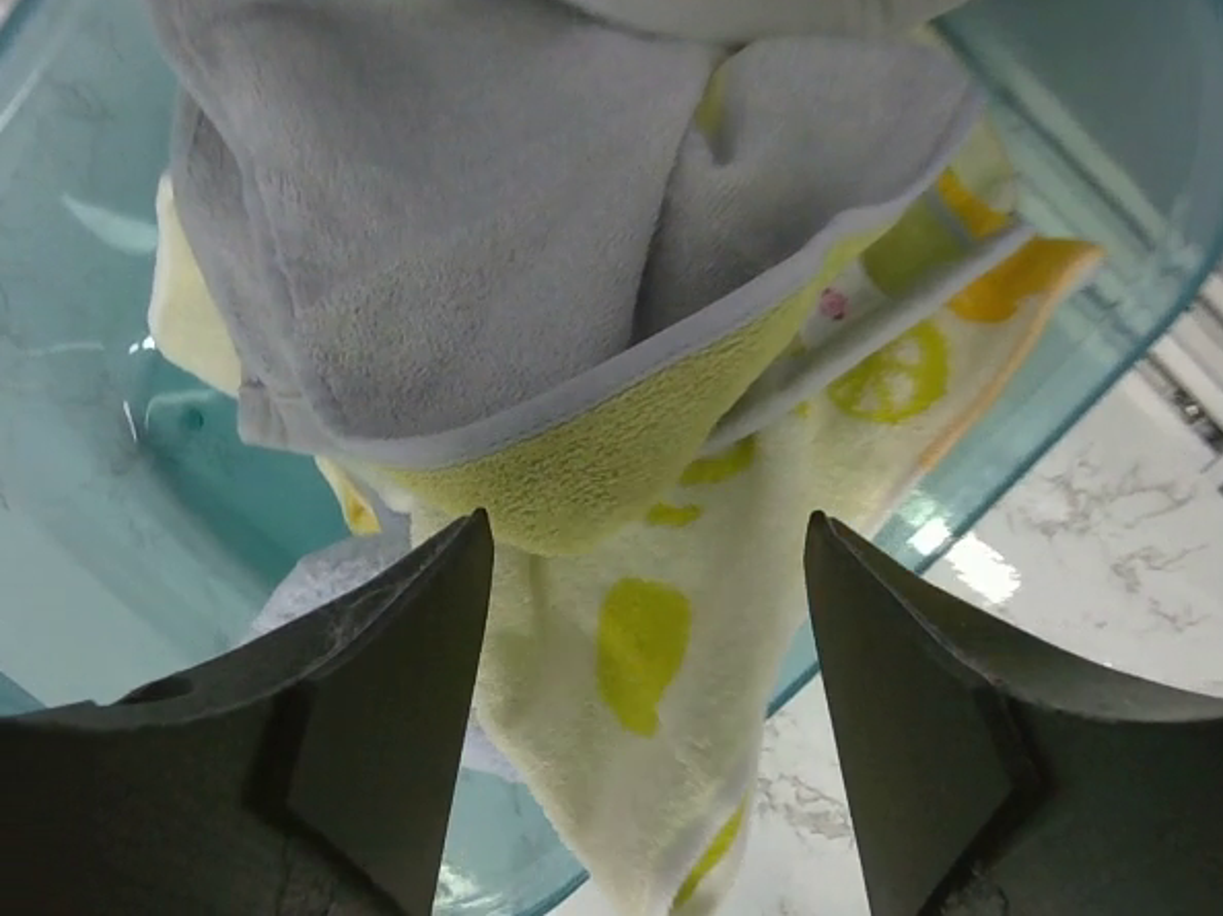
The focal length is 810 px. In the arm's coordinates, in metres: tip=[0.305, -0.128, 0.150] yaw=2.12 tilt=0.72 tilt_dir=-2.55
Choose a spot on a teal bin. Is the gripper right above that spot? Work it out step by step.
Teal bin: at (153, 530)
Going straight down, the gripper lands at: (649, 509)
Error right in the image ≈ -0.191 m
Error up in the image ≈ -0.038 m
Image right, in the arm's axes = (cos(yaw), sin(yaw)) = (cos(2.12), sin(2.12)) = (-0.522, 0.853)
Image up, in the arm's axes = (-sin(yaw), cos(yaw)) = (-0.853, -0.522)
Move = error right × image right + error up × image up = -0.191 × (-0.522, 0.853) + (-0.038) × (-0.853, -0.522) = (0.132, -0.143) m
New position = tip + move = (0.305, -0.128) + (0.132, -0.143) = (0.437, -0.271) m
Distance to move = √(0.132² + (-0.143)²) = 0.195 m
Lined up (within 0.02 m)? 0.195 ≥ 0.02, so no
